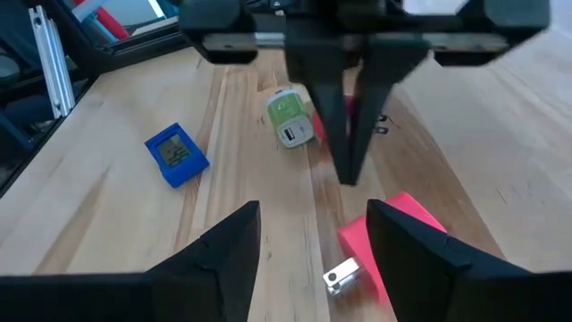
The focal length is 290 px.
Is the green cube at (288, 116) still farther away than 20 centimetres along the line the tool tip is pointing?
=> no
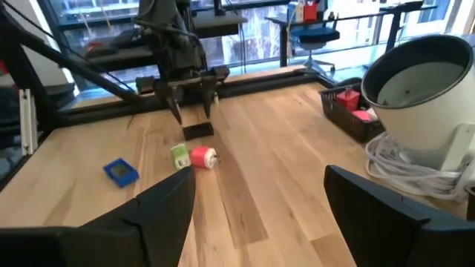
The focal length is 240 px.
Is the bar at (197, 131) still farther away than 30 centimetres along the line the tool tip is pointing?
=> yes
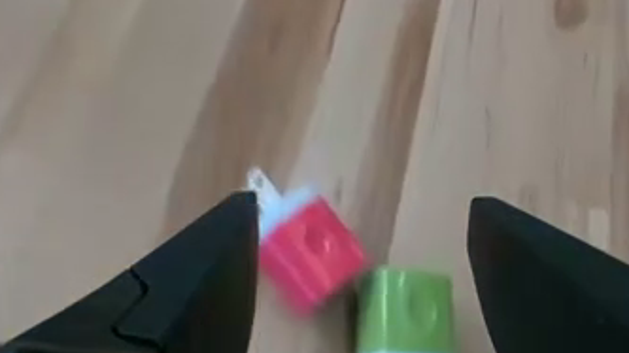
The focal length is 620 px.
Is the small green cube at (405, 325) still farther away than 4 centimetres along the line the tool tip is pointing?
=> yes
